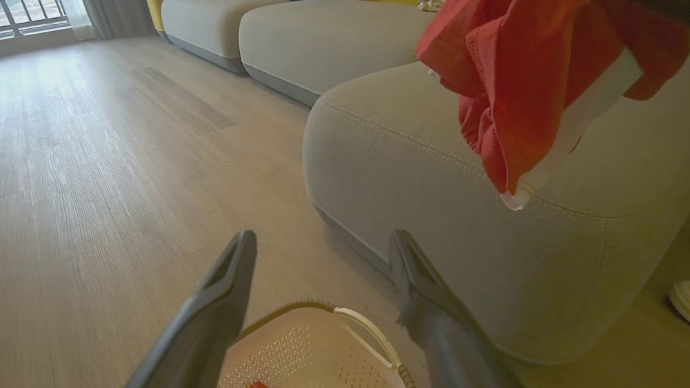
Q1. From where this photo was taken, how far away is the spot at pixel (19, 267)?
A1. The range from the camera to the spot at pixel (19, 267) is 70.3 cm.

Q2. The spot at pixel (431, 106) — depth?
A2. Looking through the camera, the spot at pixel (431, 106) is about 51.2 cm away.

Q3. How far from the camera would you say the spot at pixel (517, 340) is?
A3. Along the camera's viewing axis, the spot at pixel (517, 340) is 43.4 cm out.

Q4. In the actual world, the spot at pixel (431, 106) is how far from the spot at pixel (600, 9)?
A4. Taking depth into account, the spot at pixel (431, 106) and the spot at pixel (600, 9) are 33.5 cm apart.

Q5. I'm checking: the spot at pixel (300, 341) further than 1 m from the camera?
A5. no

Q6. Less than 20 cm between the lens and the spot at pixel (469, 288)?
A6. no

